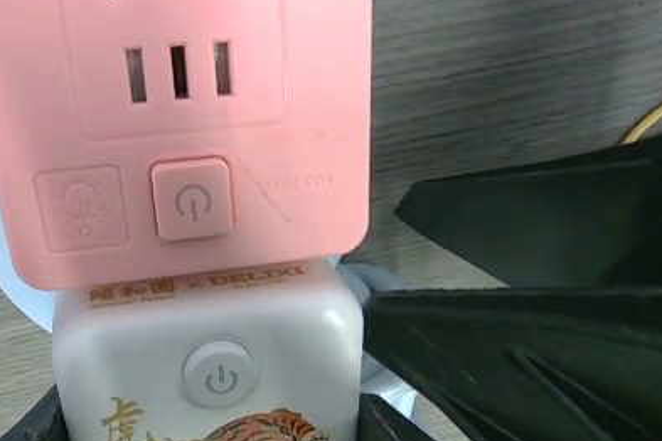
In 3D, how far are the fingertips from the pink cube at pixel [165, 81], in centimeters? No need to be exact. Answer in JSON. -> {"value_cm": 8}
